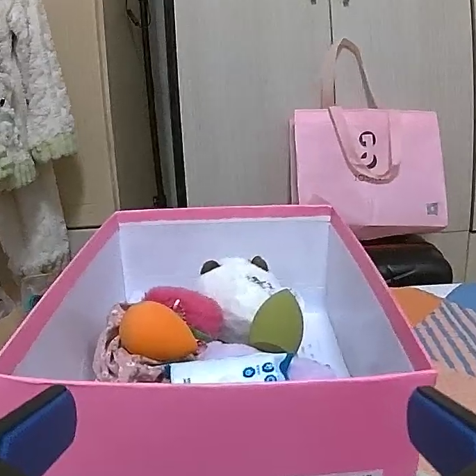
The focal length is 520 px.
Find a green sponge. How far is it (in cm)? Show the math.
Position in the image: (276, 321)
Edges: (254, 315), (303, 326)
Size in pixels = sqrt((303 - 254)^2 + (326 - 315)^2) = 50 px
True size ≈ 3.8 cm
Depth = focal length * true size / size in pixels = 520 * 3.8 / 50 = 39.5 cm
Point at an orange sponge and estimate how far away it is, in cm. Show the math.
Position in the image: (156, 333)
Edges: (120, 321), (199, 345)
Size in pixels = sqrt((199 - 120)^2 + (345 - 321)^2) = 83 px
True size ≈ 5.6 cm
Depth = focal length * true size / size in pixels = 520 * 5.6 / 83 = 35.1 cm
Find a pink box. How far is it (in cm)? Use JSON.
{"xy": [224, 453], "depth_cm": 21.4}
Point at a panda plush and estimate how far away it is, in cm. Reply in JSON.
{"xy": [241, 286], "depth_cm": 41.8}
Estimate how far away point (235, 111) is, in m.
1.090
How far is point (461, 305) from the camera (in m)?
0.504
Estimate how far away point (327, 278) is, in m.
0.480
